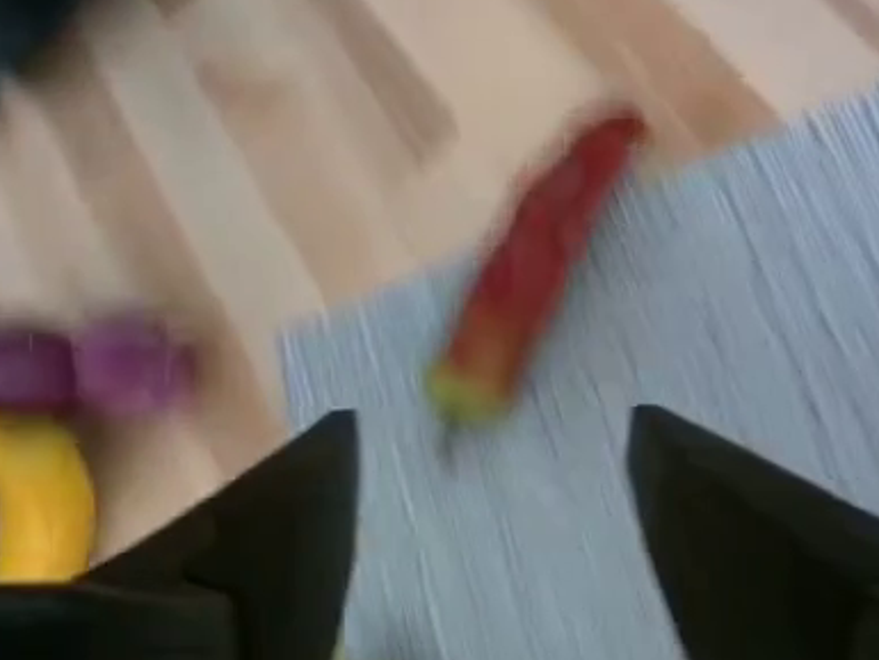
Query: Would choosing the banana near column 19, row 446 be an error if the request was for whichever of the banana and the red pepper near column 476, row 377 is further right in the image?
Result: yes
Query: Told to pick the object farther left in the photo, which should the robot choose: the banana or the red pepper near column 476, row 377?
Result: the banana
